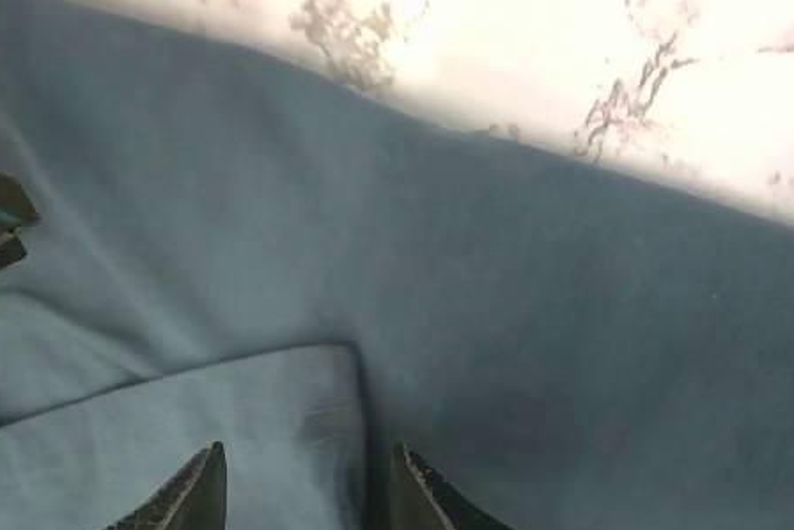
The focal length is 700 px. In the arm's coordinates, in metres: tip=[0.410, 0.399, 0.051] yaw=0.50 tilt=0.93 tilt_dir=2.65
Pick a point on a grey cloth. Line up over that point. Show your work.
Grey cloth: at (293, 272)
Spot straight below the gripper: (369, 444)
Gap right in the picture ≈ -0.026 m
Gap up in the picture ≈ 0.042 m
Picture right, in the arm's axes = (cos(yaw), sin(yaw)) = (cos(0.50), sin(0.50)) = (0.878, 0.479)
Picture up, in the arm's axes = (-sin(yaw), cos(yaw)) = (-0.479, 0.878)
Move = gap right · picture right + gap up · picture up = -0.026 · (0.878, 0.479) + 0.042 · (-0.479, 0.878) = (-0.043, 0.024) m
Goal = tip + move = (0.410, 0.399) + (-0.043, 0.024) = (0.367, 0.423) m
Distance to move = √((-0.043)² + 0.024²) = 0.049 m
Lined up before the move (within 0.02 m)? 0.049 ≥ 0.02, so no
